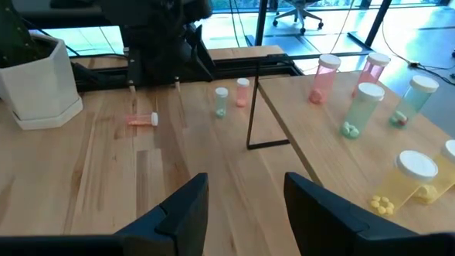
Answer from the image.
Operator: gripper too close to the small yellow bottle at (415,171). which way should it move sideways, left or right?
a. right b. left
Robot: b
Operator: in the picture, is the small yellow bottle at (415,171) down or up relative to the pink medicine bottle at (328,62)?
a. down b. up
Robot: a
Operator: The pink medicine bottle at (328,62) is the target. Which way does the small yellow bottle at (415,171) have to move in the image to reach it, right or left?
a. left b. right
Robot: a
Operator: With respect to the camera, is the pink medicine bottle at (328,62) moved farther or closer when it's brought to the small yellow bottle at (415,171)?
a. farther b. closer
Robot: b
